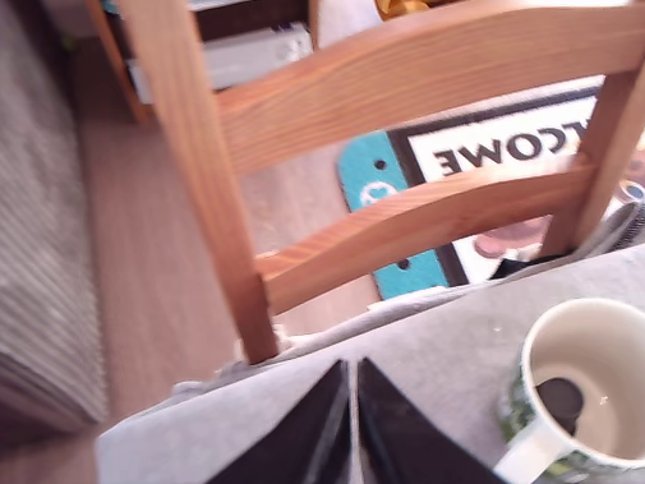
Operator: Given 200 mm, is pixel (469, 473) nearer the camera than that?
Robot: yep
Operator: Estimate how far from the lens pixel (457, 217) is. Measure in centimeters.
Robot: 44
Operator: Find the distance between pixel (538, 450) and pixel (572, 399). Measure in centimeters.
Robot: 7
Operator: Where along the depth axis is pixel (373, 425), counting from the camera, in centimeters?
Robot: 10
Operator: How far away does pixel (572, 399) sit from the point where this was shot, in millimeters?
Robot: 329
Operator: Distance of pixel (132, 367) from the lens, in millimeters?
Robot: 1201
